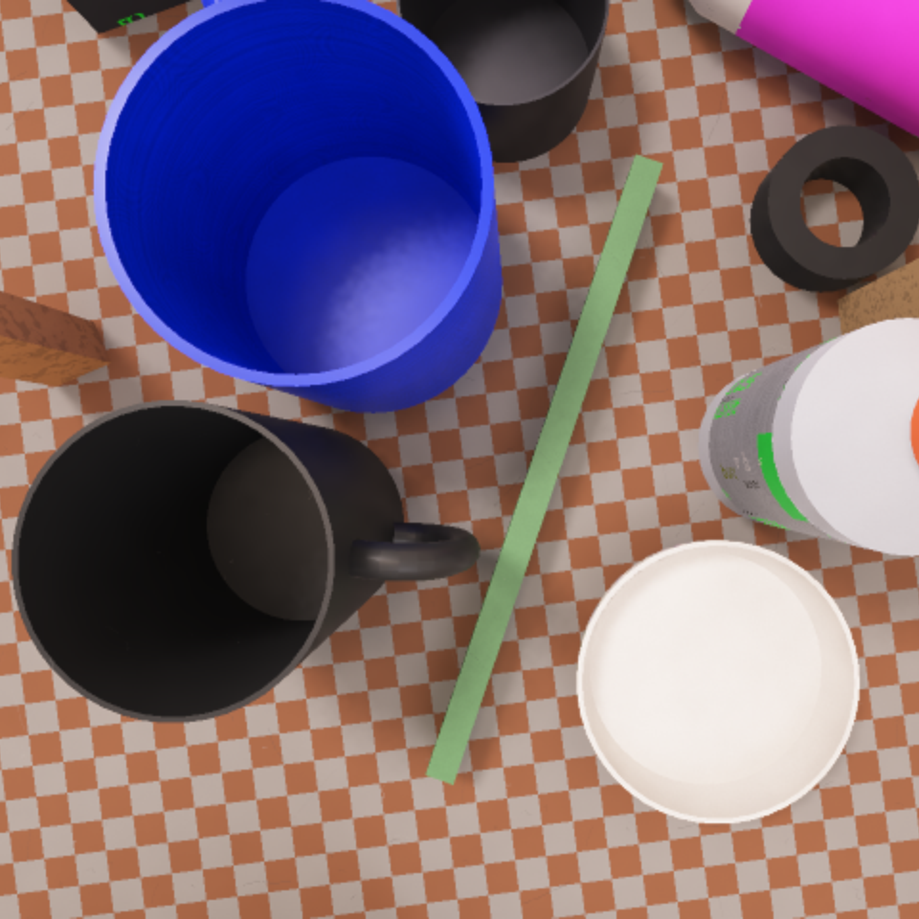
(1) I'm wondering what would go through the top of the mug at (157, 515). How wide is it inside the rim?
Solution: ~73 mm
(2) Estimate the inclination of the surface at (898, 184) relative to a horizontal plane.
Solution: ~1 deg
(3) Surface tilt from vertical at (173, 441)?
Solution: ~0 deg
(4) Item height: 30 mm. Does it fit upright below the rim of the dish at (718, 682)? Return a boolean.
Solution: false
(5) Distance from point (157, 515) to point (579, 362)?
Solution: ~149 mm
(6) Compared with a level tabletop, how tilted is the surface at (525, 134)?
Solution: ~88 deg
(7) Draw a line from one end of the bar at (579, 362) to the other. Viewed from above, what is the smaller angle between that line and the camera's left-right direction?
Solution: ~71 deg
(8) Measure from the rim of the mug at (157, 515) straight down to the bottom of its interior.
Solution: ~97 mm
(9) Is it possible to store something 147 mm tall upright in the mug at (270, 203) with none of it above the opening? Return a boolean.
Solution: false
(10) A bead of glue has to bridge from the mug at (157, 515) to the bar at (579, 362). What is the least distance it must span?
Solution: ~16 mm
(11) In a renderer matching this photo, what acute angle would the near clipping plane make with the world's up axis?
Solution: ~85 deg
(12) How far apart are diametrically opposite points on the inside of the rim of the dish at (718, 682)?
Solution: ~95 mm
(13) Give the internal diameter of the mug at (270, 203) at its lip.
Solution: ~94 mm
